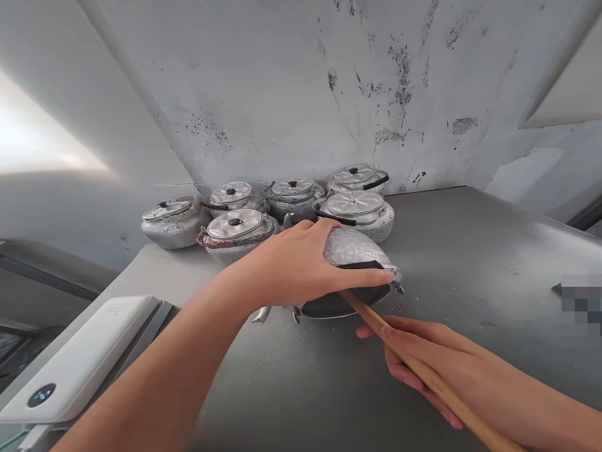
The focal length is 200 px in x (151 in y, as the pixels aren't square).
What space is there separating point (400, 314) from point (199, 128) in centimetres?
59.6

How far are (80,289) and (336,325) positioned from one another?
1.209 m

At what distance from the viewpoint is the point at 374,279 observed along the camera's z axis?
0.554 ft

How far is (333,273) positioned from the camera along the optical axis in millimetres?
160

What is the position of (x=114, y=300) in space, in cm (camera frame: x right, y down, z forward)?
(-26.9, 14.3, 30.3)

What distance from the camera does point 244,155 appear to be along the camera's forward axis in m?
0.492

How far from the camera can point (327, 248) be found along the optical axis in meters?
0.207

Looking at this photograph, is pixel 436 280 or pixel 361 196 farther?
pixel 361 196

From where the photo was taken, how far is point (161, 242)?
459 mm

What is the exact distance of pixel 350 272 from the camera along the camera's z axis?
0.540 ft

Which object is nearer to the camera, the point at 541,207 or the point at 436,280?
the point at 436,280

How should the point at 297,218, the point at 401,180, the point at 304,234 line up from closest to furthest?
the point at 304,234 → the point at 297,218 → the point at 401,180

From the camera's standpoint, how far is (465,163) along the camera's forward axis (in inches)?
20.79

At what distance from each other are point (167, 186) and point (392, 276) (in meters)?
0.731

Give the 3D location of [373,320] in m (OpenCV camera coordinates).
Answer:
(0.079, 0.135, 0.211)

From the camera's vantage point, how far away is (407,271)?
1.043ft

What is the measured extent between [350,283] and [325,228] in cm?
8.0

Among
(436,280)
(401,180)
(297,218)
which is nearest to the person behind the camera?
(436,280)

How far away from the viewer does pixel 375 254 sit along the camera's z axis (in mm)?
211

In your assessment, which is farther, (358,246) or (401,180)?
(401,180)

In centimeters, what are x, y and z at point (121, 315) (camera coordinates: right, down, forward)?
(-23.5, 15.6, 27.5)

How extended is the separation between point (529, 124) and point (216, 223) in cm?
77.3

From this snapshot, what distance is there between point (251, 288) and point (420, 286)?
0.889ft
